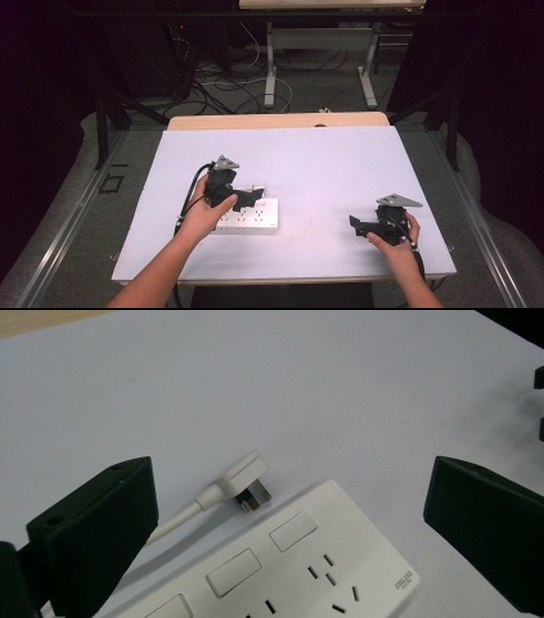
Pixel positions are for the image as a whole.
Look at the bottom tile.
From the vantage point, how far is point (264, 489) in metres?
0.205

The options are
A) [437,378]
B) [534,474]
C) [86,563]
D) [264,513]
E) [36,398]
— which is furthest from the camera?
[437,378]

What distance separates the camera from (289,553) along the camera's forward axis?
0.550 ft

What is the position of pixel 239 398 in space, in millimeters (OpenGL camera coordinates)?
(-31, 61, -261)

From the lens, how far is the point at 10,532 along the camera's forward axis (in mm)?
177

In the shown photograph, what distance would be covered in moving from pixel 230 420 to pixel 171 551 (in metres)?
0.120

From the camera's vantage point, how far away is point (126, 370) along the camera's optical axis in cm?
26.3

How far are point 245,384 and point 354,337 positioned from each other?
162 millimetres

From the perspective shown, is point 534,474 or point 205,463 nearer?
point 205,463

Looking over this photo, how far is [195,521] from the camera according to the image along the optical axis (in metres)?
0.196

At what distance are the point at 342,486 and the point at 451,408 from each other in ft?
0.554

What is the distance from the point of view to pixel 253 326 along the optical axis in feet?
1.066

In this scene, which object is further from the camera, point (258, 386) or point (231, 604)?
point (258, 386)

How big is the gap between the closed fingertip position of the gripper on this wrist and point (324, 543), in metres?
0.077

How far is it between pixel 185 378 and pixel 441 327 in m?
0.353

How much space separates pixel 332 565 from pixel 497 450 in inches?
8.83

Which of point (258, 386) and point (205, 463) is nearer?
point (205, 463)

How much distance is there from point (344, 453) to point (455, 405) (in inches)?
6.09

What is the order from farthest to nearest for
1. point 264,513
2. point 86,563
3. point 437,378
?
point 437,378 > point 264,513 > point 86,563

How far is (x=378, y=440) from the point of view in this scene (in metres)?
0.256

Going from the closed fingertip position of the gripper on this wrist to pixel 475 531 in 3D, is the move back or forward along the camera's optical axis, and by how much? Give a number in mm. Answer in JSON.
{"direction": "back", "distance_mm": 37}

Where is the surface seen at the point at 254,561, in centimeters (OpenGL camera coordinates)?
(-1.0, -5.7, -16.2)

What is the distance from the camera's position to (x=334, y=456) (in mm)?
239

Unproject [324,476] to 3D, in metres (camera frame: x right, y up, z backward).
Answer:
(0.043, -0.010, -0.228)

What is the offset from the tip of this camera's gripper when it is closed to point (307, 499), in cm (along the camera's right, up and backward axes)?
(1.4, -1.6, -7.5)

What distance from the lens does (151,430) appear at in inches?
9.11

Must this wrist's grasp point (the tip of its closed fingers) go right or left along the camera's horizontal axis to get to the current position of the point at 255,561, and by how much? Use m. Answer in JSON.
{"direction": "left", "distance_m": 0.019}
